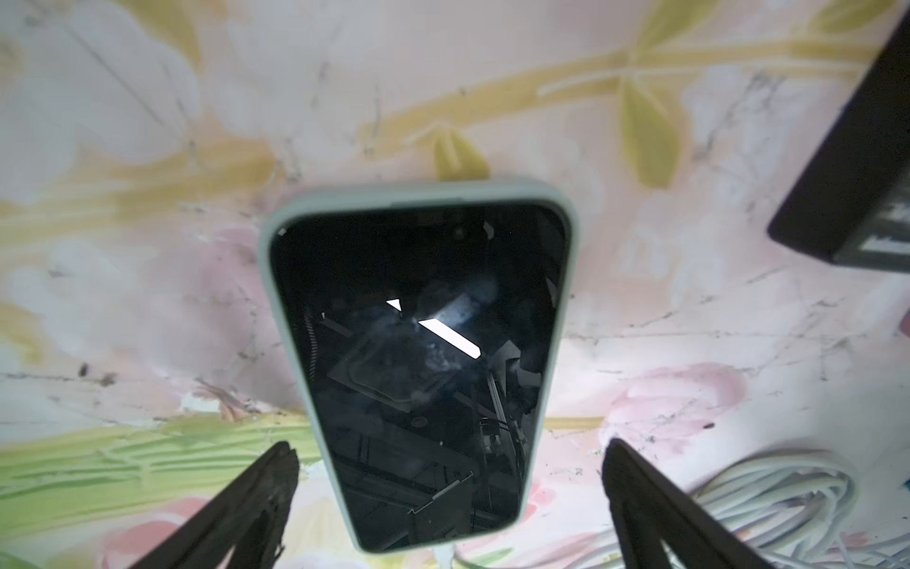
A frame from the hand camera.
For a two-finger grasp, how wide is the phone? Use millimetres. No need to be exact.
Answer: 79
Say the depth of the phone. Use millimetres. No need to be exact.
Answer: 82
